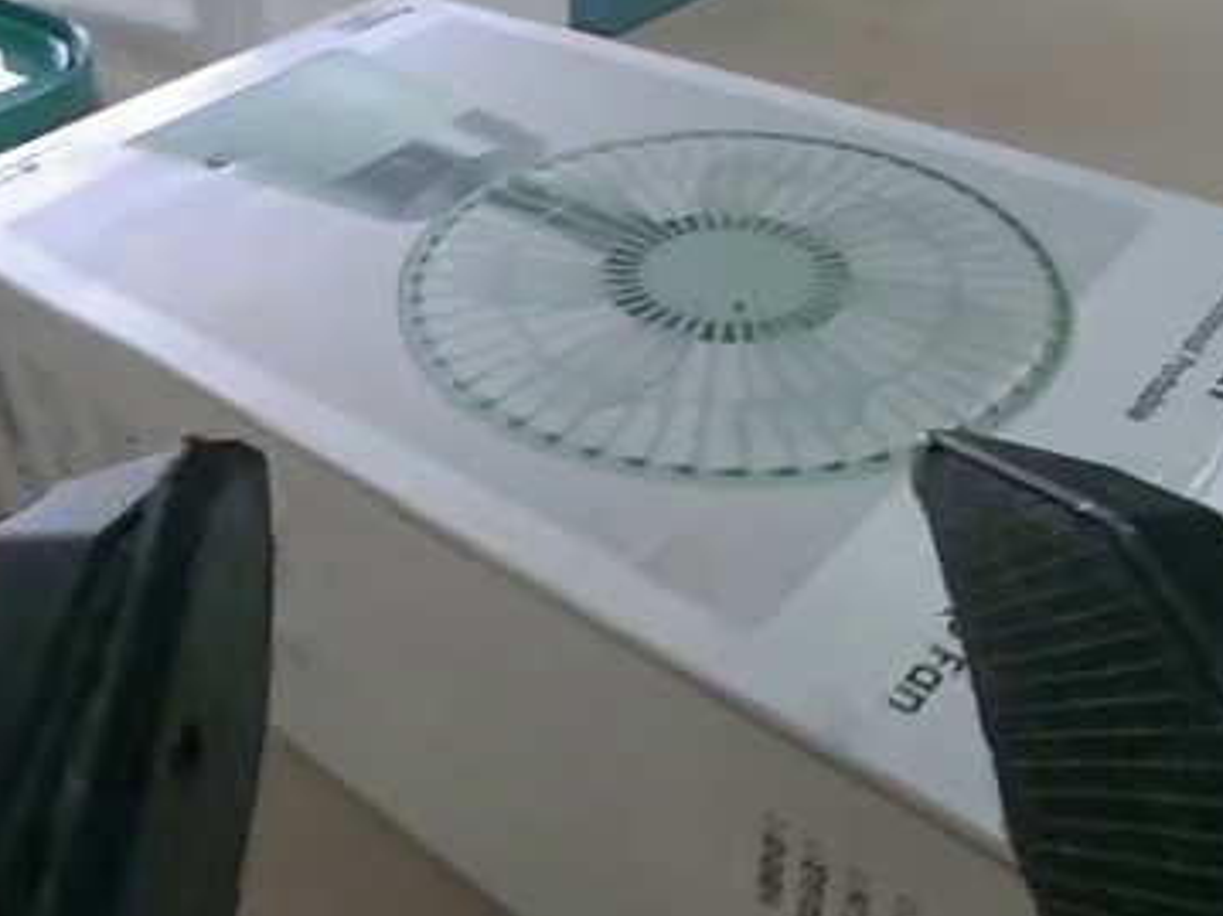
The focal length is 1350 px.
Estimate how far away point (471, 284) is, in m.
0.223
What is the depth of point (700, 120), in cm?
26.8
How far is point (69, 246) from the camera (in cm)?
23.9
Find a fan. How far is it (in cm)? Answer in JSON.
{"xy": [693, 304], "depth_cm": 21.5}
